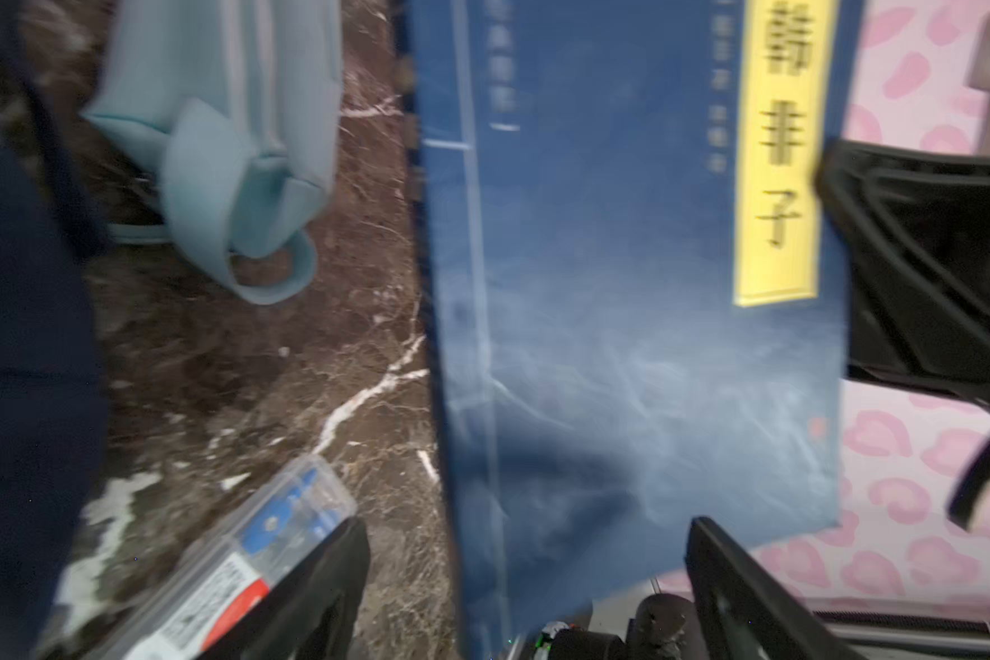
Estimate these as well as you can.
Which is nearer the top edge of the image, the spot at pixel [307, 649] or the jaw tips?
the jaw tips
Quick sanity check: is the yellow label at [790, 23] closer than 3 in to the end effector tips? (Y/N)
N
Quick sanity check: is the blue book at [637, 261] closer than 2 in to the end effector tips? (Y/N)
N
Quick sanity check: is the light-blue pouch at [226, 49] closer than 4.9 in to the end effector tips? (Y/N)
N
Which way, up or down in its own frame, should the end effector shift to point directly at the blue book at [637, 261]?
up
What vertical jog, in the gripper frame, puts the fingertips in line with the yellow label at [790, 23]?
4.3 in up
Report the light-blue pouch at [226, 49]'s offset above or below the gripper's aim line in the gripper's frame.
4.5 in up
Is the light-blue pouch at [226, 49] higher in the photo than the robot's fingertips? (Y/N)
Y
